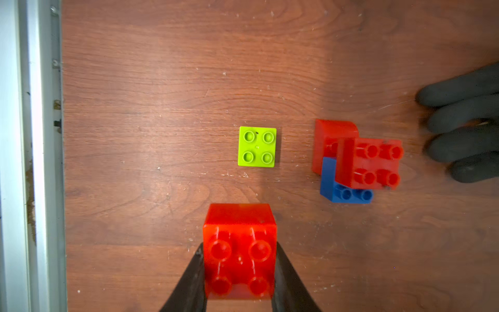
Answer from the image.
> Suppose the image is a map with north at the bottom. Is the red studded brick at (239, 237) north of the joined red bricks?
yes
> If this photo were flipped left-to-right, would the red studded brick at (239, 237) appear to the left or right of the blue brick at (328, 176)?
right
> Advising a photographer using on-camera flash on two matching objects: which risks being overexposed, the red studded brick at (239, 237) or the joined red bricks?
the red studded brick
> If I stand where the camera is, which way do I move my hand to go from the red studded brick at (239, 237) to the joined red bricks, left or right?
right
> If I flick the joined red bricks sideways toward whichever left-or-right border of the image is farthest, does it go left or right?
left
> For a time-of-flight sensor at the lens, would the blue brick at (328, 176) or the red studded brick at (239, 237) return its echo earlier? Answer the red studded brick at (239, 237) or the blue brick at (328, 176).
the red studded brick
